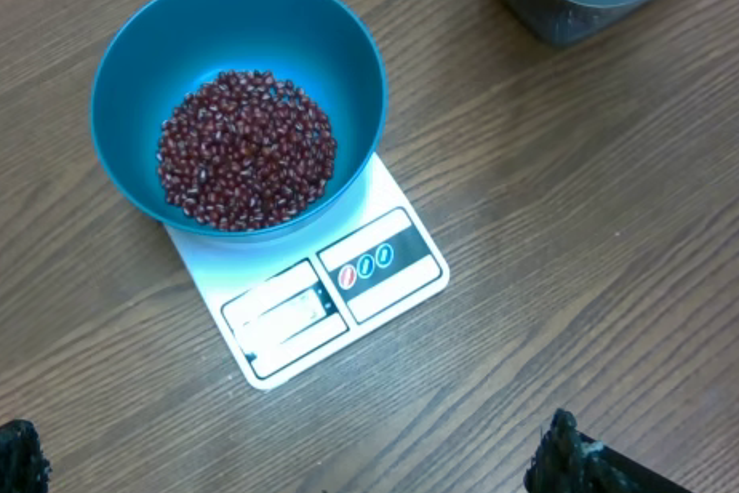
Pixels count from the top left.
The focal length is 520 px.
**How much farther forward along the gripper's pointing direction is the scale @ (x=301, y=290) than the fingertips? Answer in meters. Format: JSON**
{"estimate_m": 0.230}

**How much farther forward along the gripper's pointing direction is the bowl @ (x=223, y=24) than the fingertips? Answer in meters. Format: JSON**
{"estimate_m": 0.299}

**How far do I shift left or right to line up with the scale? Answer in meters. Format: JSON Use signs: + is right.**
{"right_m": 0.002}

